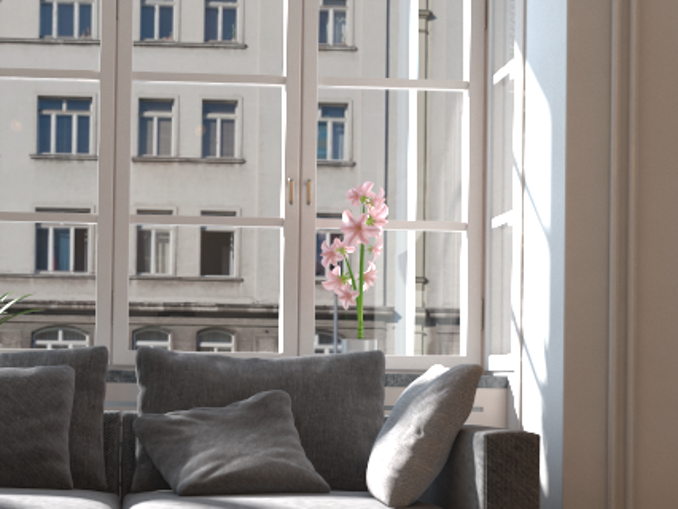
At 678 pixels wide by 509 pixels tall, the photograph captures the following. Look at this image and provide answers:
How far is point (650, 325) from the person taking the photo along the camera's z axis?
4421mm

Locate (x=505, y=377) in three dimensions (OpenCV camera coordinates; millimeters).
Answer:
(578, 434, 4987)

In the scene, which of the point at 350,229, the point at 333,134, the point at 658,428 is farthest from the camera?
the point at 333,134

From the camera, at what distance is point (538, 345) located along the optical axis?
4.63 m

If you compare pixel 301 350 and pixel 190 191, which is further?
pixel 190 191

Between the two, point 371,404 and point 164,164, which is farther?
point 164,164

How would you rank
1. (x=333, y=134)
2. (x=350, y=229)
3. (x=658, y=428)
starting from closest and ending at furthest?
(x=658, y=428), (x=350, y=229), (x=333, y=134)

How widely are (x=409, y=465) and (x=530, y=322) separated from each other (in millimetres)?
1010

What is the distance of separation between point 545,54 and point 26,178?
188ft

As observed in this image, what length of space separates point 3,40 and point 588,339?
5896 centimetres

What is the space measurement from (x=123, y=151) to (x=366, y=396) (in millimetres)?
1356

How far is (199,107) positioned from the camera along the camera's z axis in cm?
5979

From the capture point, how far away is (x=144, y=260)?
59426mm

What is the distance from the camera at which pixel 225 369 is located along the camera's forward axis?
454 cm

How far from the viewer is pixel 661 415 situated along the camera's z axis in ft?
14.4

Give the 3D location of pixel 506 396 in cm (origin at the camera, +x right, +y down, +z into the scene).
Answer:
(58, 50, 498)

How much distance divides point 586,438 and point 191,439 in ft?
3.95

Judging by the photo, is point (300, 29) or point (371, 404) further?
point (300, 29)

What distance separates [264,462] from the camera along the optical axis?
4.12 meters

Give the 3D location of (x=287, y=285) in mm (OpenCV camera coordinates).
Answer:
(-193, 116, 5218)

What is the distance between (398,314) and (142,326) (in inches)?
426

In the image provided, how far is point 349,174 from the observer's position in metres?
58.8

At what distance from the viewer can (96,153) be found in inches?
2363
